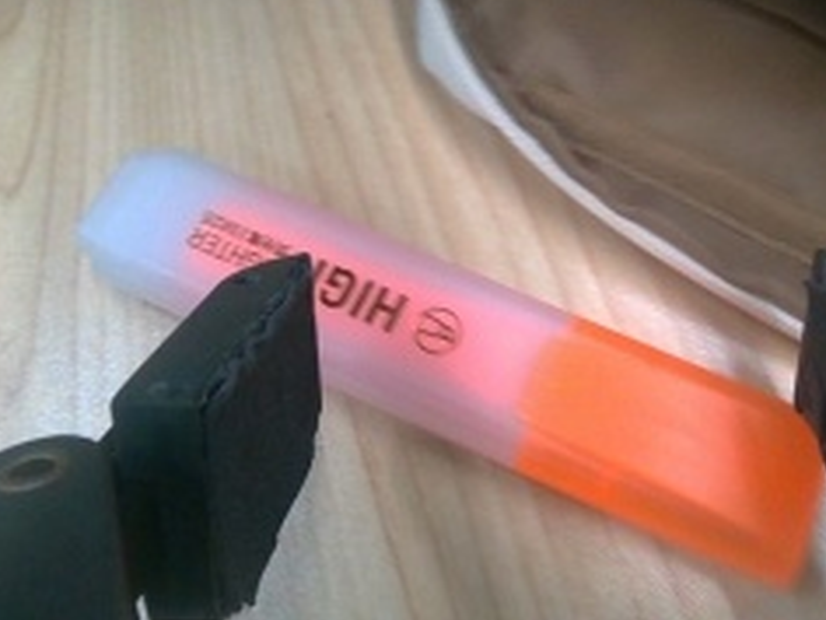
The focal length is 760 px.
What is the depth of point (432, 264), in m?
0.114
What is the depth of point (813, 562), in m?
0.106
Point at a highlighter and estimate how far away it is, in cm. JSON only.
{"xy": [659, 443], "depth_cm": 10.1}
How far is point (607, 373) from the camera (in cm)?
10.4
